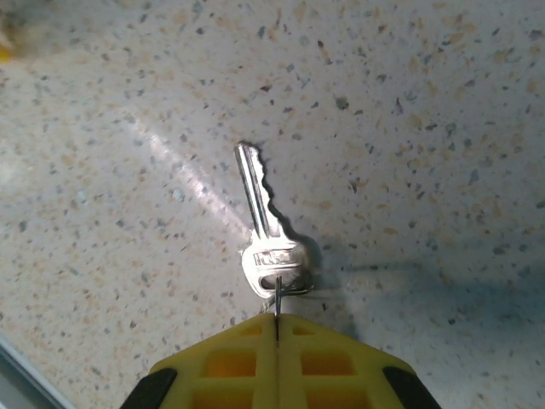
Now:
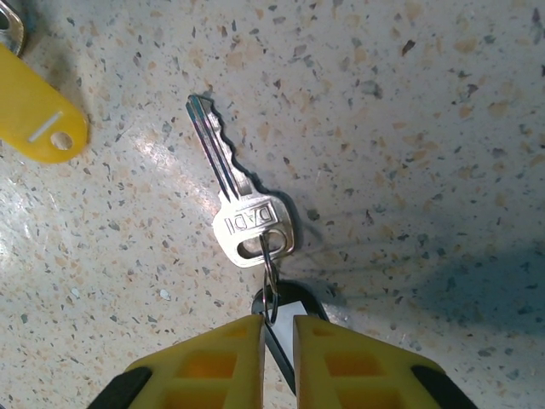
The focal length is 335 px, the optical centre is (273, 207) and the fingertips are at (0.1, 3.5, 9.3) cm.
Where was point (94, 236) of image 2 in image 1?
[107, 131]
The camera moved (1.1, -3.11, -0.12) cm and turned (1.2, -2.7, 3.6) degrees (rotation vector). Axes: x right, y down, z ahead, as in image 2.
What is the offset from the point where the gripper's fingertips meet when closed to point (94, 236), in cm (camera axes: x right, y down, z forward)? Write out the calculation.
Same point in image 1: (107, 131)
Lens distortion: small
Corrected for the turn = (107, 131) rotated by (-1.2, 2.7, -3.6) degrees = (123, 150)
Parallax in y = 150 - 236 = -86 px
Pixels from centre = 150 - 207 = -57 px
Depth = (focal length · move down - pixels from centre · move ahead) / parallax = (335 · (-3.11) - (-57) · (-0.12)) / (-86) = (-1041.85 - 6.84) / (-86) = -1048.69 / (-86) = 12.2 cm
Right of the camera = (x - centre x) · depth / focal length = (94 - 273) · 12.2 / 335 = -6.5 cm
Down from the camera = (y - centre y) · depth / focal length = (236 - 207) · 12.2 / 335 = 1.1 cm
Offset = (right, down, depth) - fingertips = (-6.5, 1.1, 12.2) - (0.1, 3.5, 9.3) = (-6.6, -2.4, 2.9) cm
Is that point where the fingertips would close? no
